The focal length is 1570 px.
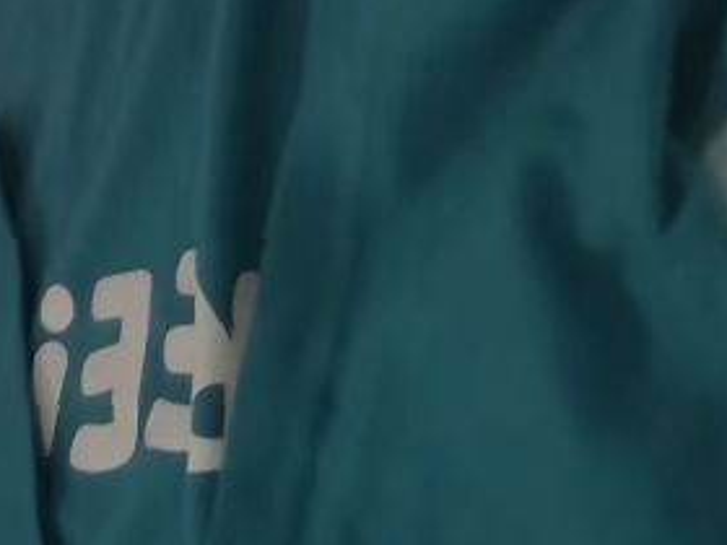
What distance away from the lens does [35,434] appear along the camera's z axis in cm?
45.6

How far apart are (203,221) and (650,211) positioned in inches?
5.46

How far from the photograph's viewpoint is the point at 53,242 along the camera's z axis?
0.47 m

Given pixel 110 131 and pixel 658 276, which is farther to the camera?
pixel 110 131

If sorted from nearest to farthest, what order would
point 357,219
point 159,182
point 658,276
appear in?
point 658,276, point 357,219, point 159,182

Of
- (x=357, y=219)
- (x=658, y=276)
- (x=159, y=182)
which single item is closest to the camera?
(x=658, y=276)

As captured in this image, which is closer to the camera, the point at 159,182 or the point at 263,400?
the point at 263,400

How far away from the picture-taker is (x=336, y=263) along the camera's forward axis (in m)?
0.35

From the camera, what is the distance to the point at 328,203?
34.5 centimetres

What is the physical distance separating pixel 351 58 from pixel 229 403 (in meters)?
0.09

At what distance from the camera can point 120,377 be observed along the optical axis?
1.425 feet

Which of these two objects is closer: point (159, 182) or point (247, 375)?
point (247, 375)

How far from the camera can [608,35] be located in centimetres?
30.1

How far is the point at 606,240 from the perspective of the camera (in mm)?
294

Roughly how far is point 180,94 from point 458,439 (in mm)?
163

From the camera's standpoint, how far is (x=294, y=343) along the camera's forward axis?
0.35m

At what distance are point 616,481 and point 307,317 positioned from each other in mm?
96

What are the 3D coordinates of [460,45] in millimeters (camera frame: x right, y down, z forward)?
(20, -45, 317)

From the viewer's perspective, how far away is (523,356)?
0.30 meters

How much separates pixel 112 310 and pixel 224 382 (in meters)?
0.08

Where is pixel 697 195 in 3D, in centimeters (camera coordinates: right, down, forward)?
(6.0, -1.4, 28.2)

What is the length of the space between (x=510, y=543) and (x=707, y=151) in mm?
83

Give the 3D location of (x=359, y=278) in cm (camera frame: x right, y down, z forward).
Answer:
(-0.1, 0.1, 34.4)
